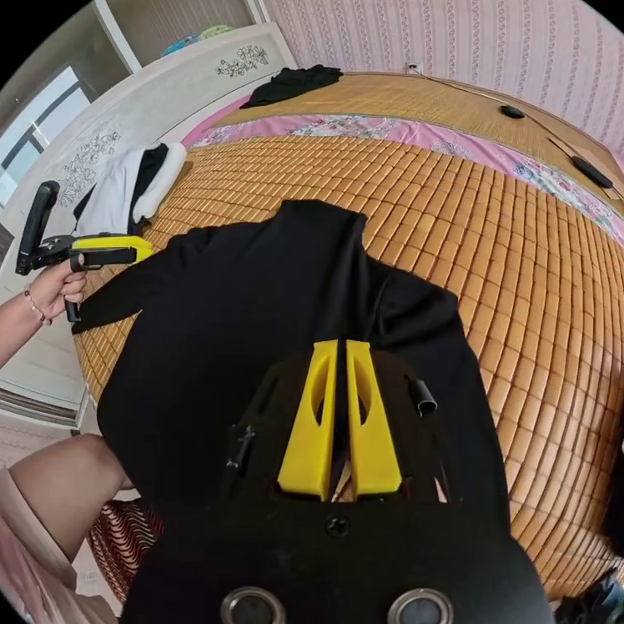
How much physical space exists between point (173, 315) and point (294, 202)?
10.52 inches

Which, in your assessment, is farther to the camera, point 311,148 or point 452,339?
point 311,148

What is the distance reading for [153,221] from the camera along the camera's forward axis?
1.771 feet

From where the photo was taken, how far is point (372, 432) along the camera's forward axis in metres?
0.07

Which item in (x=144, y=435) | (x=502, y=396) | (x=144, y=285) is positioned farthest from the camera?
(x=144, y=285)

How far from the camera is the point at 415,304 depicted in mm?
240

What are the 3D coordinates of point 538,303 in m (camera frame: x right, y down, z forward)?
(0.289, -0.022, 0.214)

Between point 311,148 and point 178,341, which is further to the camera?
point 311,148

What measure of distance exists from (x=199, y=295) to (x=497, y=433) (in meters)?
0.43

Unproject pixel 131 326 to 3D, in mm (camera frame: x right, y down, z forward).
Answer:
(-356, 18, 389)

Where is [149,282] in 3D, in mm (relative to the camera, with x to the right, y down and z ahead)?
(-296, -61, 376)

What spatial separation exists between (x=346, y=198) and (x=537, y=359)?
0.36 meters

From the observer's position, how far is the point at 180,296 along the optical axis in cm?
35.4

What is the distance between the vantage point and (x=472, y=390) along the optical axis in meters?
0.20

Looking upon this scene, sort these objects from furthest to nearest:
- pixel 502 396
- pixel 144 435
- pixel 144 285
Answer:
pixel 144 285, pixel 144 435, pixel 502 396

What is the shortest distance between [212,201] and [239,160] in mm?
183

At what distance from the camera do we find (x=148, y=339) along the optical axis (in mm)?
336

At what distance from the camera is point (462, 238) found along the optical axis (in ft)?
0.94

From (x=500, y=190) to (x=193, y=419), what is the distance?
1.996ft

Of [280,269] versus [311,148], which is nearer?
[280,269]

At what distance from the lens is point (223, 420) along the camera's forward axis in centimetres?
25.0

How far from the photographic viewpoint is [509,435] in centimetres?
16.5

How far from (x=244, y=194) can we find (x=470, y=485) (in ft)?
1.98
